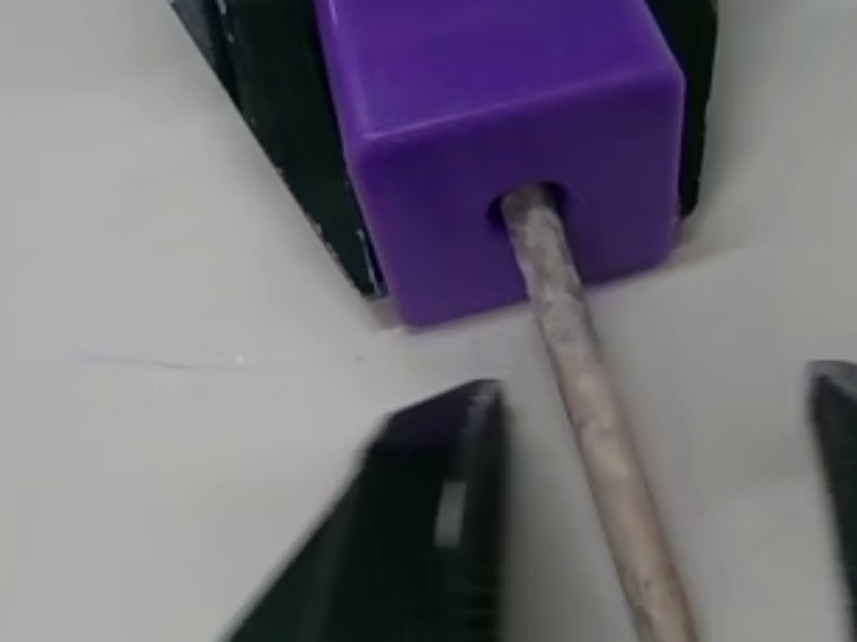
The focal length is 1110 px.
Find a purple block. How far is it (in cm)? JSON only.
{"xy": [495, 51], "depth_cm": 9.5}
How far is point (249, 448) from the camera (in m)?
0.104
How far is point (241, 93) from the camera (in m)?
0.098
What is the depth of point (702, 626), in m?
0.091
